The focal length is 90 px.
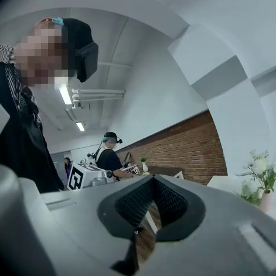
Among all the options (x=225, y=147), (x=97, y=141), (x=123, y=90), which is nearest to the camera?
(x=225, y=147)

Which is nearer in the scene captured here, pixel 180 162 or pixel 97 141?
pixel 180 162

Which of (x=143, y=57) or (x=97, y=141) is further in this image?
(x=97, y=141)

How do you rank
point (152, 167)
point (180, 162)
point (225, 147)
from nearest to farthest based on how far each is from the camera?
point (225, 147), point (180, 162), point (152, 167)

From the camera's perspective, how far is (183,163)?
1159 millimetres

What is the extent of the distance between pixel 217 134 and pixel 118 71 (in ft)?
7.29

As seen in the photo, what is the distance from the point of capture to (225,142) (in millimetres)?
499

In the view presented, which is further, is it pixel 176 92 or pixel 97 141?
pixel 97 141

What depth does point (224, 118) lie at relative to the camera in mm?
469

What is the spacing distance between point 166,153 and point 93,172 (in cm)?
138.7

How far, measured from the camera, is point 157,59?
3.192ft

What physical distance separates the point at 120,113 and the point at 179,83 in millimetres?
1995

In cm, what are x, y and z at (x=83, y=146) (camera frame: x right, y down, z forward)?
(-278.7, 42.5, 427.8)

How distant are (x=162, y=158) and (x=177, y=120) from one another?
836mm

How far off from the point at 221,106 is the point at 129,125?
1928mm

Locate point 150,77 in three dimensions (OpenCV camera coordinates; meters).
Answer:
(0.160, -0.933, 1.193)

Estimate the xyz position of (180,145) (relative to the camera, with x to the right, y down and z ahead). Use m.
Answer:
(0.591, 0.112, 1.139)

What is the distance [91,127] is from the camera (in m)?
4.46

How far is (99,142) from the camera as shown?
179.92 inches

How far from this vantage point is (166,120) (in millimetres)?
1106

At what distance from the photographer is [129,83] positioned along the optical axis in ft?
5.96

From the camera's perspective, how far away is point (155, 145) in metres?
1.67

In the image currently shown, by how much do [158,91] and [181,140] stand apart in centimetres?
76.1
